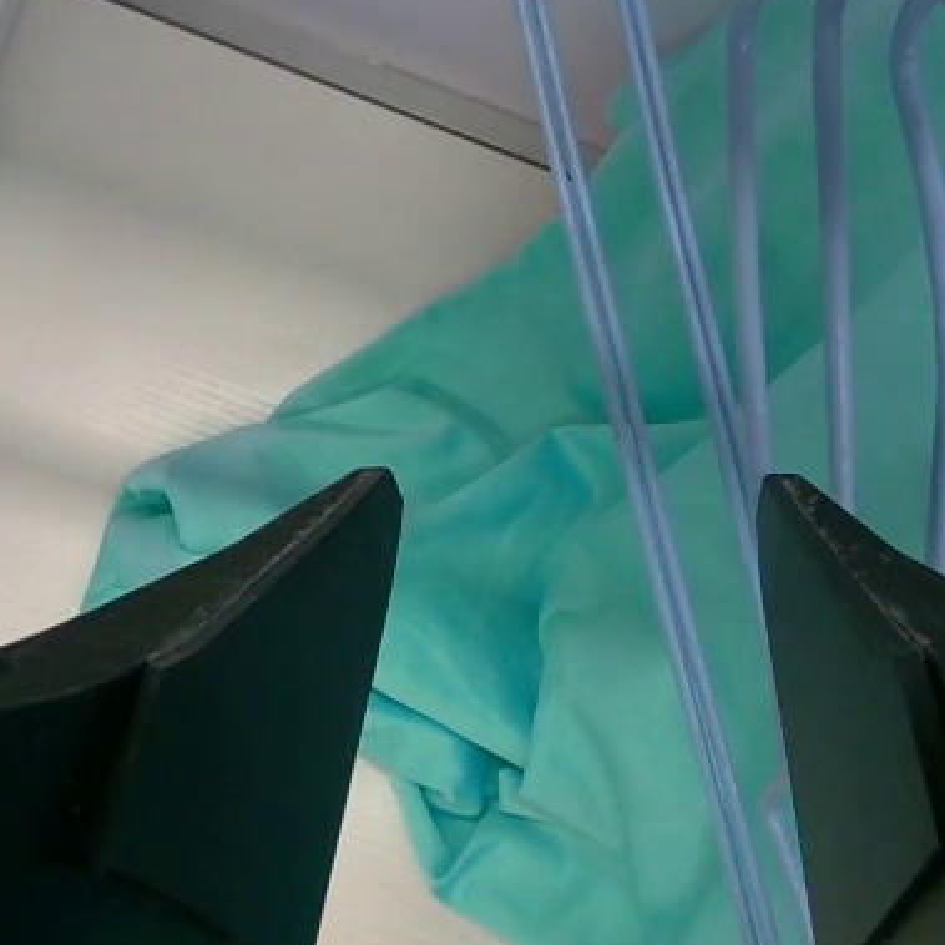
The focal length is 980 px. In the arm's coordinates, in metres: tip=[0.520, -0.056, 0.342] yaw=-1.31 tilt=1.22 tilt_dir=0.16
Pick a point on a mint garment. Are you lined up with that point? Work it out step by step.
Mint garment: at (527, 726)
Going straight down, the gripper lands at: (424, 620)
Gap right in the picture ≈ 0.043 m
Gap up in the picture ≈ -0.040 m
Picture right, in the arm's axes = (cos(yaw), sin(yaw)) = (cos(-1.31), sin(-1.31)) = (0.258, -0.966)
Picture up, in the arm's axes = (-sin(yaw), cos(yaw)) = (0.966, 0.258)
Move = gap right · picture right + gap up · picture up = 0.043 · (0.258, -0.966) + (-0.040) · (0.966, 0.258) = (-0.028, -0.052) m
Target = tip + move = (0.520, -0.056) + (-0.028, -0.052) = (0.492, -0.108) m
Distance to move = √((-0.028)² + (-0.052)²) = 0.059 m
Lined up (within 0.02 m)? 0.059 ≥ 0.02, so no
